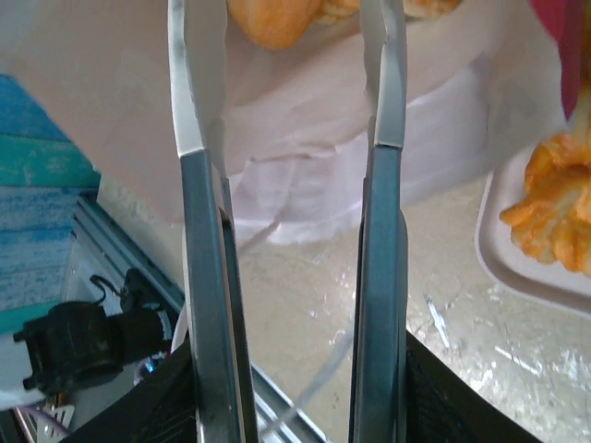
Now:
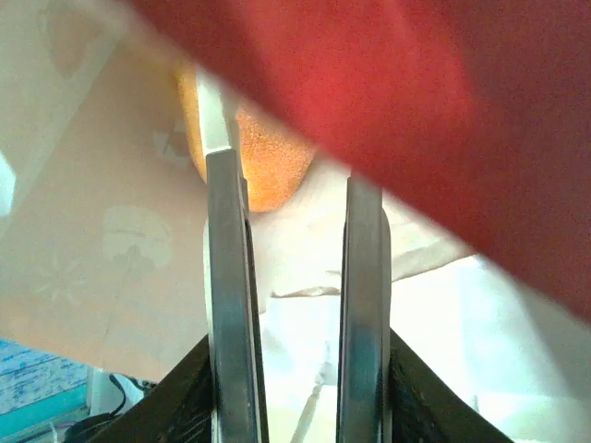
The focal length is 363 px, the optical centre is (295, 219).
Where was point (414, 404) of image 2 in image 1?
on the gripper
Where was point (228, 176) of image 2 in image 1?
moved
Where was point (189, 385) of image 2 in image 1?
on the gripper
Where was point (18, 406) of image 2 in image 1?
out of view
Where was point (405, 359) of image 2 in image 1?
on the gripper
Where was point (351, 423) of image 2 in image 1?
on the gripper
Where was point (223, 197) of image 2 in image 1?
moved
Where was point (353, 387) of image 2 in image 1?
on the gripper
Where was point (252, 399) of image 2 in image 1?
on the gripper
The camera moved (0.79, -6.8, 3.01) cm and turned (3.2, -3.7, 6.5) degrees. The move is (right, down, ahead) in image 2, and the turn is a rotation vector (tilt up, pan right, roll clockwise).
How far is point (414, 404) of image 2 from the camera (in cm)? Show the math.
Same point in image 1: it moves with the camera, so can't triangulate
Estimated depth ≈ 5.9 cm
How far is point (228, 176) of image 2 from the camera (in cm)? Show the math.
Same point in image 1: it moved, so can't triangulate
Estimated depth ≈ 8.0 cm
